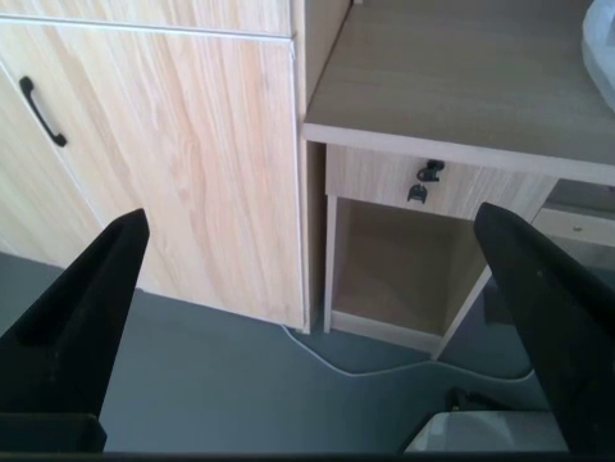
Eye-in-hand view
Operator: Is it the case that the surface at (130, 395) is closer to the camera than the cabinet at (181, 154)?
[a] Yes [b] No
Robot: b
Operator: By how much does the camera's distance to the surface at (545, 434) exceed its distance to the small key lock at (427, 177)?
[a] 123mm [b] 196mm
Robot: b
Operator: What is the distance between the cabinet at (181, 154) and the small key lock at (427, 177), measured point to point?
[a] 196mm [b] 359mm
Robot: b
